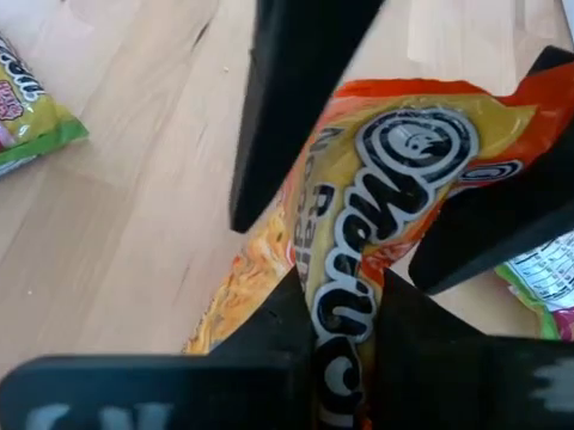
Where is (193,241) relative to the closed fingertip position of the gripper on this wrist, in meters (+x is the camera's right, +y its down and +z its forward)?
(-0.058, -0.004, 0.090)

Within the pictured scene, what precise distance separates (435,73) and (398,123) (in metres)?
0.24

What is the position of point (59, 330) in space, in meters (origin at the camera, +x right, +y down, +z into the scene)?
(-0.101, 0.051, 0.170)

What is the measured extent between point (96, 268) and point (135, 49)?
0.14 metres

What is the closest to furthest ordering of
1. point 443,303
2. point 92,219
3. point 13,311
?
point 13,311
point 92,219
point 443,303

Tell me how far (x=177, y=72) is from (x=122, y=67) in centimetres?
3.2

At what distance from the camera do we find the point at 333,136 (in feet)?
0.28

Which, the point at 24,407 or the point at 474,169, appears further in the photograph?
the point at 474,169

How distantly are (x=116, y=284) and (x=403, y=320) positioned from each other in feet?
0.50

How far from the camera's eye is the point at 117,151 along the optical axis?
210 millimetres

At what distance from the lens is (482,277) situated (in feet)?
0.75

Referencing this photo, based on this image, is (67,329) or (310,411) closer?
(310,411)

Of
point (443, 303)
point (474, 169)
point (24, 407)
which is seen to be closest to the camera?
point (24, 407)

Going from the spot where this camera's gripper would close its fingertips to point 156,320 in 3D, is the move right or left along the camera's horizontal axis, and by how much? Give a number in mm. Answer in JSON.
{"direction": "left", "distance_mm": 71}

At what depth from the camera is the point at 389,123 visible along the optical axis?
81 millimetres

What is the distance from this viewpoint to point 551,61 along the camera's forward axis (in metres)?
0.10

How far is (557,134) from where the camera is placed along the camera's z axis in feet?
0.29

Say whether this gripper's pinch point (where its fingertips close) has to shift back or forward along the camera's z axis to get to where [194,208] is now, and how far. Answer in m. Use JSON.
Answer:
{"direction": "forward", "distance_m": 0.098}

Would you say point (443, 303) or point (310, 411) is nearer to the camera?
point (310, 411)

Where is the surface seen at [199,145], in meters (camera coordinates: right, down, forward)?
(-0.051, -0.040, 0.223)

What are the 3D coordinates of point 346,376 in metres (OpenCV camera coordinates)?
(0.011, 0.029, 0.071)

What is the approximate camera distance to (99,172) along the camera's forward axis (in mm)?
203

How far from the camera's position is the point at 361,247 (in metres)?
0.08

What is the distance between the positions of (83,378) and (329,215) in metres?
0.05

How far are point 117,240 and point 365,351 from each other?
15.4cm

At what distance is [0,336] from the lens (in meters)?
0.16

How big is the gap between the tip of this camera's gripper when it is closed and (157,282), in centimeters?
10.8
